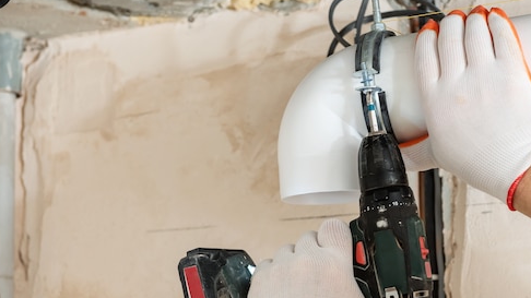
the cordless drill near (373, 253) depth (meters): 1.029
